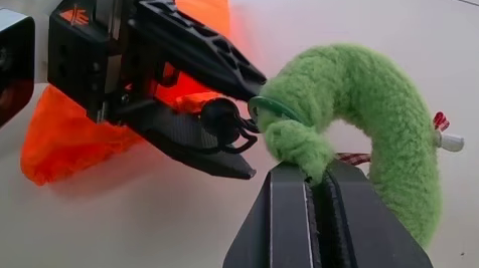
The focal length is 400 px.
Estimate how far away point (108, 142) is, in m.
0.240
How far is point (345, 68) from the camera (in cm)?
12.1
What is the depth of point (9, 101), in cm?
15.4
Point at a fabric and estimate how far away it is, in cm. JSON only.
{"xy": [345, 81], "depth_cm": 12.1}
